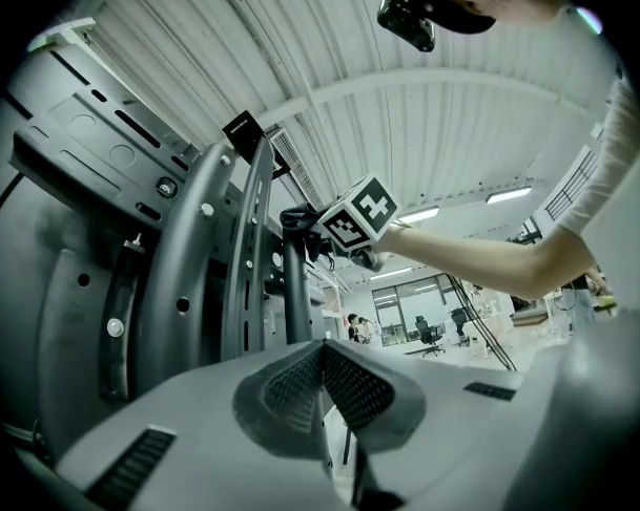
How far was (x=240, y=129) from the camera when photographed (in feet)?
1.305

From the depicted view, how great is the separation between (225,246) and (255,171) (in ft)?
0.713

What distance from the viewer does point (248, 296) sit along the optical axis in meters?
0.216

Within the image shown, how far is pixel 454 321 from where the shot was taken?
3575 millimetres

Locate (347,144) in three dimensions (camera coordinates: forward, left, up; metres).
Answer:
(1.436, -0.278, 1.142)

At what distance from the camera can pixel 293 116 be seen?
3.812ft

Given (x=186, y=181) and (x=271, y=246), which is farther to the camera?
(x=271, y=246)

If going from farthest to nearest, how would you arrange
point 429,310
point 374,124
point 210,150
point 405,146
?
point 429,310, point 405,146, point 374,124, point 210,150

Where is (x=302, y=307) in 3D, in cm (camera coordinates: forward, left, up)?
(27.7, 3.2, -9.5)

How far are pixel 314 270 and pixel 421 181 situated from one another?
2244 mm

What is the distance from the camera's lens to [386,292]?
5151mm

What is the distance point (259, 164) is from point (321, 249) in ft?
0.855

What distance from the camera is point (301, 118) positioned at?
117.8 cm

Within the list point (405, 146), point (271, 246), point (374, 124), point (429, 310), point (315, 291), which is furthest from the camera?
point (429, 310)

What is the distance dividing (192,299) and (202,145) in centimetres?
190.0

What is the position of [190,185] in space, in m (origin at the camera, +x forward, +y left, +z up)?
(0.136, 0.138, 0.077)

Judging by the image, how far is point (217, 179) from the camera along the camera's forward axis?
6.21 inches

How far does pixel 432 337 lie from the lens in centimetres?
360.3

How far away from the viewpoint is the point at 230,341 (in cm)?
16.1

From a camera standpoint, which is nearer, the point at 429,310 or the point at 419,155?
the point at 419,155

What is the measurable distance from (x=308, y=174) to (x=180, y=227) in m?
1.618

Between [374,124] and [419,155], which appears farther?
[419,155]

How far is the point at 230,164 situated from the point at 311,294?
13.77 inches
